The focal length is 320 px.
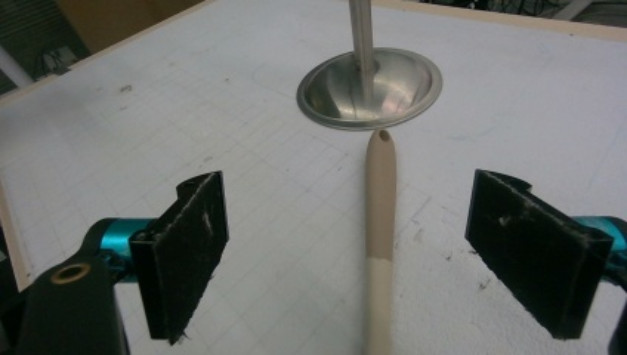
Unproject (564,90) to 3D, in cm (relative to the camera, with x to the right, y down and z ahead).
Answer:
(21.4, -7.3, 27.1)

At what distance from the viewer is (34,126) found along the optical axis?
0.42 meters

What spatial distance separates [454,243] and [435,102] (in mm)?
147

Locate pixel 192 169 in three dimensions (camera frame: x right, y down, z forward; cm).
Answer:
(-11.1, -0.7, 29.5)

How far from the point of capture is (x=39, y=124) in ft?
1.38

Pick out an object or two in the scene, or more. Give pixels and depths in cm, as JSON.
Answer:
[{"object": "spatula handle", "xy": [380, 193], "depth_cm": 21.9}]

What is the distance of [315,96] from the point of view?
331 millimetres

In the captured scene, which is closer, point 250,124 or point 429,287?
point 429,287

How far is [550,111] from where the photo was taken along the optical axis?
0.846 feet

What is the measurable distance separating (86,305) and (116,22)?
6.676 feet

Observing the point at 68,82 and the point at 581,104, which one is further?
the point at 68,82

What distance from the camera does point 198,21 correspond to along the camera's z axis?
581mm

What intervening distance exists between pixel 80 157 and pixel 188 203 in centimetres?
35.2

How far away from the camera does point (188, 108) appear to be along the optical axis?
0.37 m

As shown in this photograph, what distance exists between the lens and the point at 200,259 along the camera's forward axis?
8.1cm

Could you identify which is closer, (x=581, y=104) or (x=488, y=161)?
(x=488, y=161)

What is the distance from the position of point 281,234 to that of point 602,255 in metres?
0.19

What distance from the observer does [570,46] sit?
0.31 m
